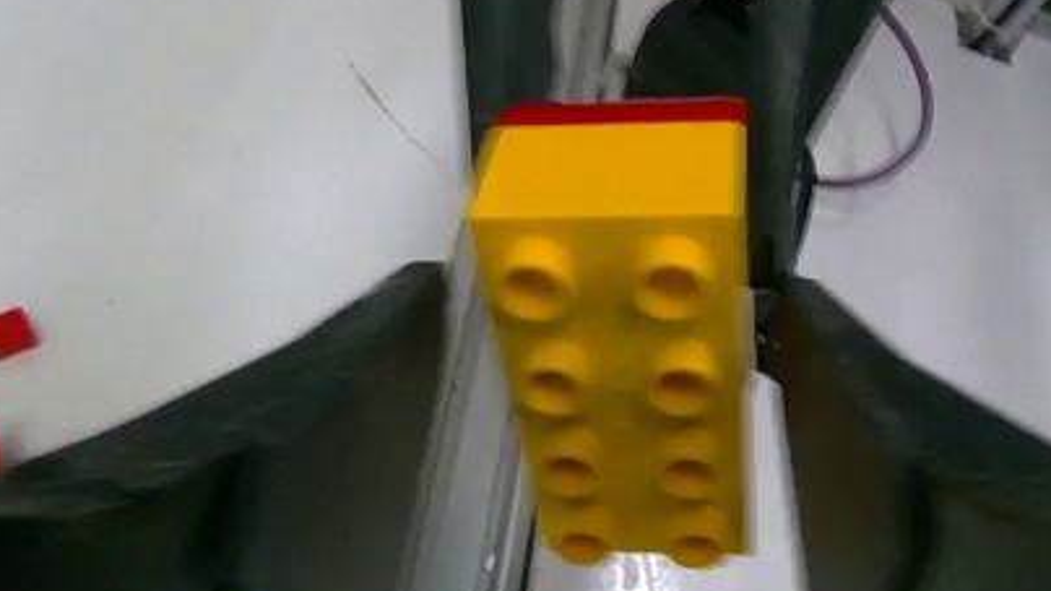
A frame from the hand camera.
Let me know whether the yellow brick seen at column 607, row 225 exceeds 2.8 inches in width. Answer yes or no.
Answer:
no
